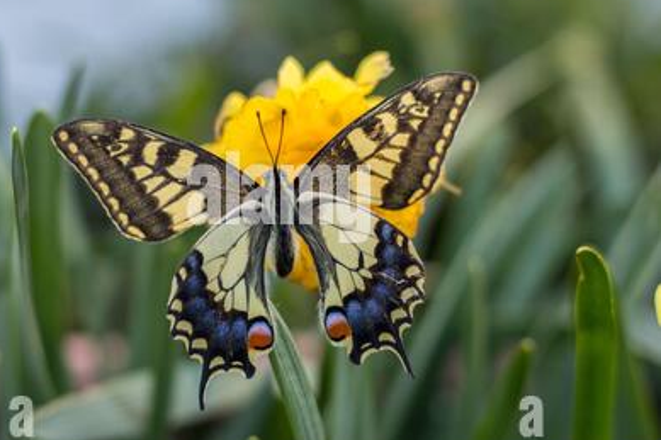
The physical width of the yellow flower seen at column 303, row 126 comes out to 4 centimeters.
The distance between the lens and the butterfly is 31 centimeters.
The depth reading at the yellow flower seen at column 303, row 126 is 33 centimeters.
